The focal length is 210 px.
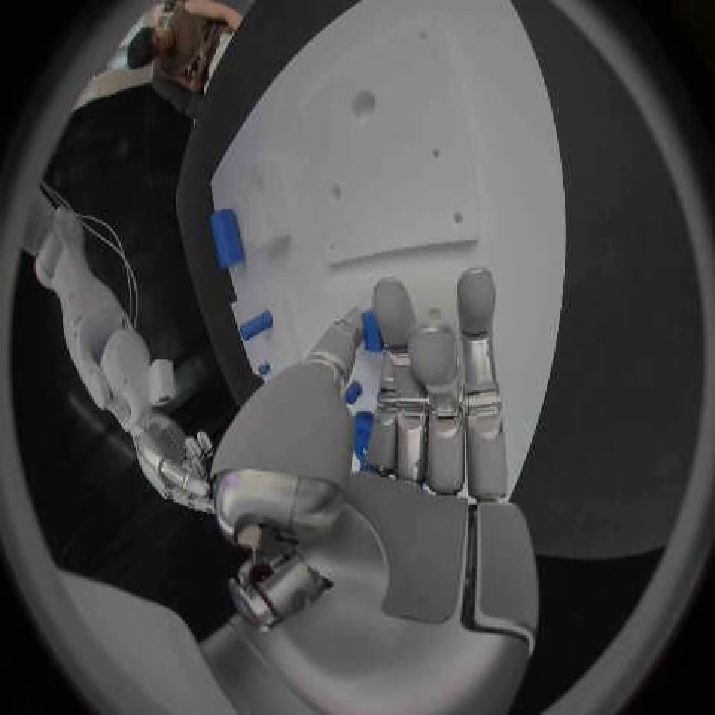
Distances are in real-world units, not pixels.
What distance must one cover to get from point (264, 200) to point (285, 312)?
3.84 inches

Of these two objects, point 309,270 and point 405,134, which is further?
point 309,270

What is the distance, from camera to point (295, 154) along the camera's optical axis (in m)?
0.129

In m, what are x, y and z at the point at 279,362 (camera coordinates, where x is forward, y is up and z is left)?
(0.255, -0.005, 0.108)

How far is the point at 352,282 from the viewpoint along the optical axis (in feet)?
0.496

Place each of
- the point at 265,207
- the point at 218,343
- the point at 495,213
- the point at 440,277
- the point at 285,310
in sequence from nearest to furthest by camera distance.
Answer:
the point at 495,213
the point at 440,277
the point at 265,207
the point at 285,310
the point at 218,343

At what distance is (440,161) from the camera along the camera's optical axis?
0.082 m

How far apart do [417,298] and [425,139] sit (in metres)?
0.078

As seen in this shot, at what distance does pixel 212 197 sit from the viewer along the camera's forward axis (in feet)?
0.758

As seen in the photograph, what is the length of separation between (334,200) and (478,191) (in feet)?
0.314

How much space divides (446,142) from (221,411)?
1468mm

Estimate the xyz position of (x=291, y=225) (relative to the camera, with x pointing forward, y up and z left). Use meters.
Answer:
(0.164, 0.098, 0.063)

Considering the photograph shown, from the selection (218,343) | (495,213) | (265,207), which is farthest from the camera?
(218,343)

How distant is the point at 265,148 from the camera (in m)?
0.140

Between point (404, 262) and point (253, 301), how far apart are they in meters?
0.213

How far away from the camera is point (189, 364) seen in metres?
0.849

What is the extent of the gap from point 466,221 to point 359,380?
0.137 metres

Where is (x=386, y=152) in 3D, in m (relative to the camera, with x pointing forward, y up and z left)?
(0.095, 0.097, -0.015)

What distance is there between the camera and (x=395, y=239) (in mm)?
115

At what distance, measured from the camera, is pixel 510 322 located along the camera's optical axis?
98 millimetres

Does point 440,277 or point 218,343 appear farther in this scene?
point 218,343

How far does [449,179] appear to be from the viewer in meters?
0.084
